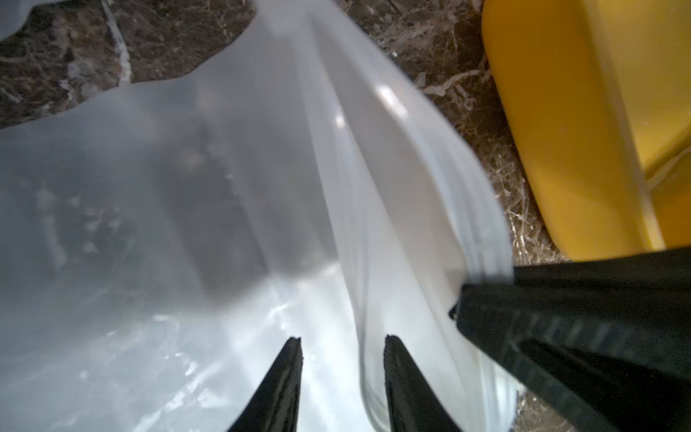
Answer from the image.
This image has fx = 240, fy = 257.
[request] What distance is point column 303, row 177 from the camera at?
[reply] 15.1 centimetres.
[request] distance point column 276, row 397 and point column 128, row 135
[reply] 14.1 centimetres.
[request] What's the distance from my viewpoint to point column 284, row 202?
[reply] 14.9 centimetres.
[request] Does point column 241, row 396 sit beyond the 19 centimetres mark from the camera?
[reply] No.
